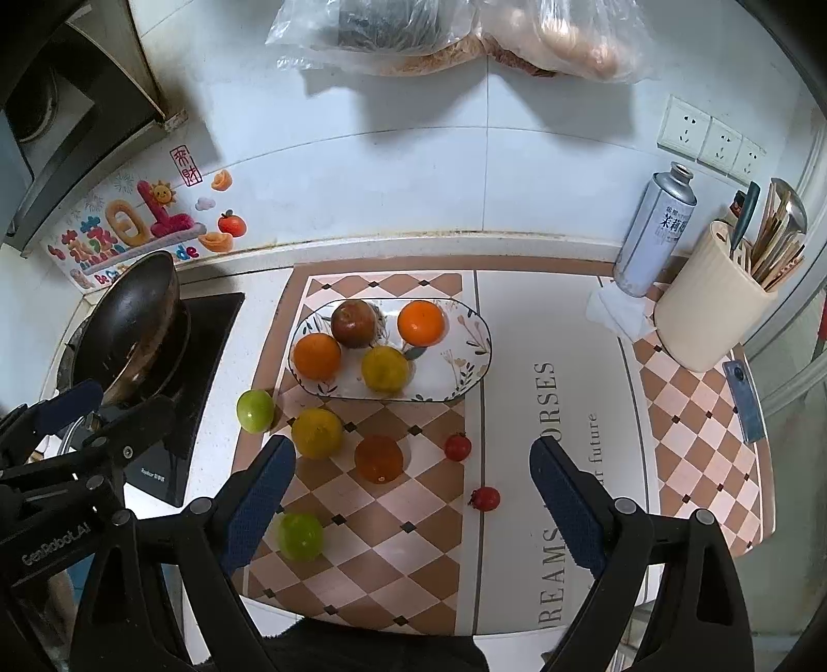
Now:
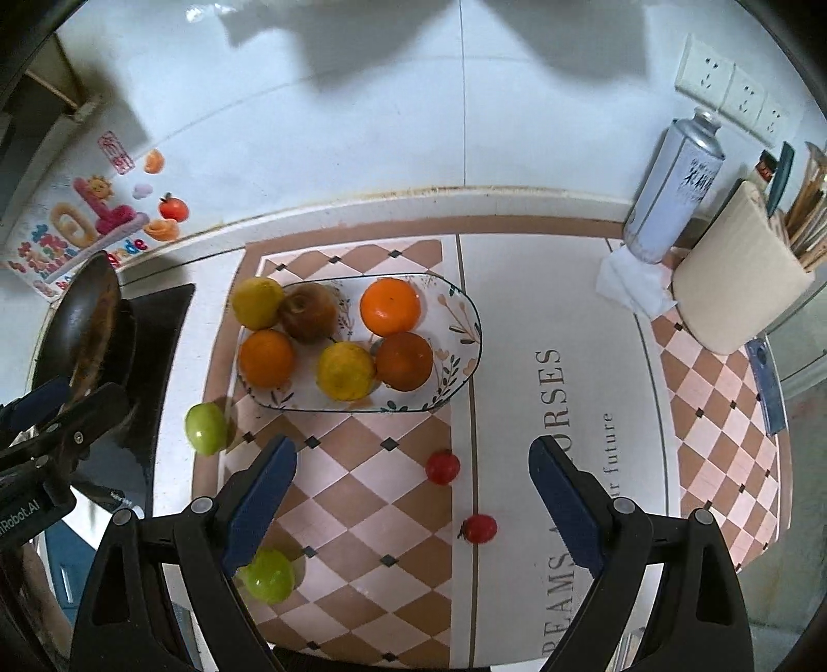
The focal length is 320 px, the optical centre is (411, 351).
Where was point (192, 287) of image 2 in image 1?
[241, 296]
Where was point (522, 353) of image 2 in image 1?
[523, 364]
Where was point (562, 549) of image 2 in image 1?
[554, 524]
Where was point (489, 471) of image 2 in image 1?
[494, 454]
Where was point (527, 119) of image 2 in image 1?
[534, 177]
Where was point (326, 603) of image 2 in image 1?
[348, 567]
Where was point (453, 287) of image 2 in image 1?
[470, 311]
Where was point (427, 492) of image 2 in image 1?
[444, 469]
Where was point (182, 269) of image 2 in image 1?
[231, 279]
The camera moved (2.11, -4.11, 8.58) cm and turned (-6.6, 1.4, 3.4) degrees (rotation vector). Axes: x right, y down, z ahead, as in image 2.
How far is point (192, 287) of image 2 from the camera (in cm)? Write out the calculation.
Same point in image 1: (241, 296)
Lens distortion: too large to triangulate
Depth ≈ 43.1 cm
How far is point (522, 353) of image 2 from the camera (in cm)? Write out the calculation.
Same point in image 1: (523, 364)
Lens distortion: small
Without the rotation = (523, 364) rotated by (6.6, -1.4, -3.4) degrees = (514, 321)
Parallax in y = 321 − 353 = -32 px
Pixels from centre = 321 − 351 = -30 px
Depth = (focal length × move down − pixels from centre × move ahead) ÷ parallax = (320 × (-4.11) − (-30) × 8.58) ÷ (-32) = (-1315.2 − (-257.4)) ÷ (-32) = -1057.8 ÷ (-32) = 33.1 cm
